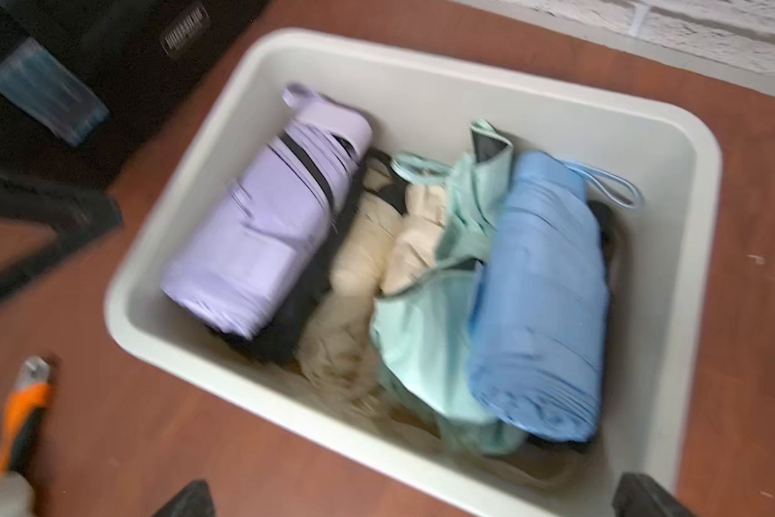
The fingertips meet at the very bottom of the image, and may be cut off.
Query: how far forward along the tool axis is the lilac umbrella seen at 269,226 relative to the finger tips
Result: 17.5cm
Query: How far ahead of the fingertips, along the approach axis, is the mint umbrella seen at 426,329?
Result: 11.8cm
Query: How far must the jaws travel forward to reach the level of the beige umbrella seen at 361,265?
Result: 22.0cm
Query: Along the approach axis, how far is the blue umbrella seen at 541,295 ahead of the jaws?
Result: 12.1cm
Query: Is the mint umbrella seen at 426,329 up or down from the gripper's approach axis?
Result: down
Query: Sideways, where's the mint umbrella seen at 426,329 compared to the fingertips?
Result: left by 0.1cm
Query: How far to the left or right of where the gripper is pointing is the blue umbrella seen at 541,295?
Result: right by 5.7cm
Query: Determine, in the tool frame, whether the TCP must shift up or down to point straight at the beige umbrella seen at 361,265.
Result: down
